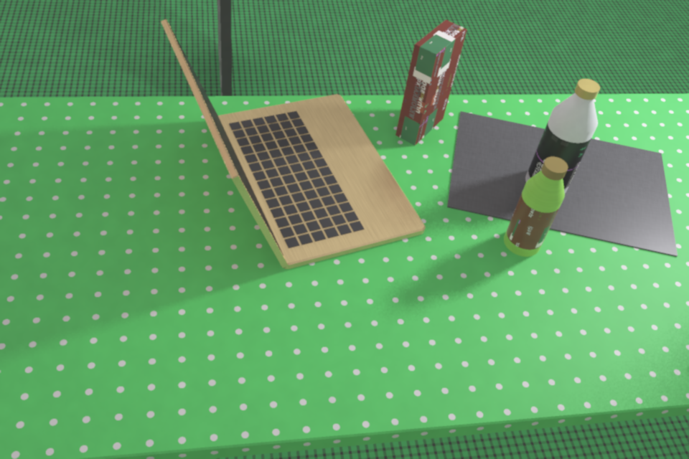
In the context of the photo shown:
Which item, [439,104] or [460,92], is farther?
[460,92]

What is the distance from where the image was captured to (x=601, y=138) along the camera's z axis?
3.980 feet

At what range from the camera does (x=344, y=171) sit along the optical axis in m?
1.08

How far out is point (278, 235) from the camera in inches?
38.49

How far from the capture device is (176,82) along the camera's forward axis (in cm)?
250.6

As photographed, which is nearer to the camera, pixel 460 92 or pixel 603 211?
pixel 603 211

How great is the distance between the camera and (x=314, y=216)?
100.9 cm

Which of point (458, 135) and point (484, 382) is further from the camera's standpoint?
point (458, 135)

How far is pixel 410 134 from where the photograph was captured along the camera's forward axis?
113.9 cm

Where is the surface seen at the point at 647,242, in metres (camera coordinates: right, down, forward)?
(0.439, 0.019, 1.057)

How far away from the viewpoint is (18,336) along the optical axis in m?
0.85

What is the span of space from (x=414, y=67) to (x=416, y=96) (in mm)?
47

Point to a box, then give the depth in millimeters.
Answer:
(430, 81), 1056 millimeters

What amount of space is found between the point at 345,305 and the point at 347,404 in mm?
139

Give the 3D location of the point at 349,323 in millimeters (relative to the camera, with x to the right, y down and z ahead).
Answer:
(7, 117, 910)

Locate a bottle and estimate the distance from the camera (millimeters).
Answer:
(537, 209), 949 millimeters

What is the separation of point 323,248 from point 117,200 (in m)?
0.29

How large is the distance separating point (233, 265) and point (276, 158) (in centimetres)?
20.3

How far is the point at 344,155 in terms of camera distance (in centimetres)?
109.7
